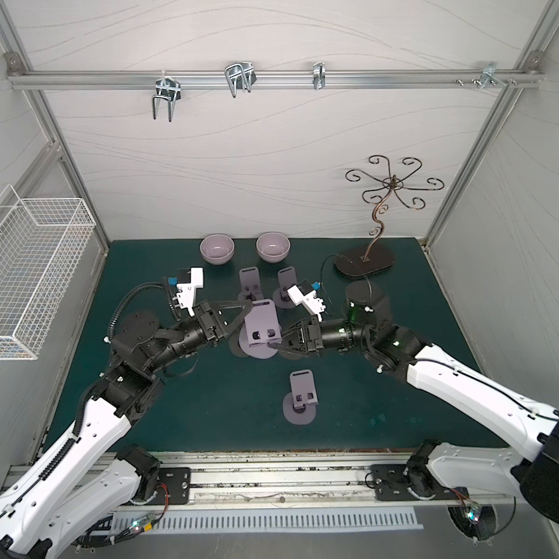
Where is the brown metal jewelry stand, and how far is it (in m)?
(357, 262), 1.165 m
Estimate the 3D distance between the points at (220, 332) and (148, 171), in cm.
67.4
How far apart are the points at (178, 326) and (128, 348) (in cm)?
11.5
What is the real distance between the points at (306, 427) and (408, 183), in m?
0.707
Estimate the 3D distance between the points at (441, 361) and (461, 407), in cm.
6.8
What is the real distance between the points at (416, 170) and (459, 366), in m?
0.643
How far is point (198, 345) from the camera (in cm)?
57.8
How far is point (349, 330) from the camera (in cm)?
61.8
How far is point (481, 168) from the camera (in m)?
1.007
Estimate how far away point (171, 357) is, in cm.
55.7
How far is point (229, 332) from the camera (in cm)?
58.1
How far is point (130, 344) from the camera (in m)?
0.481
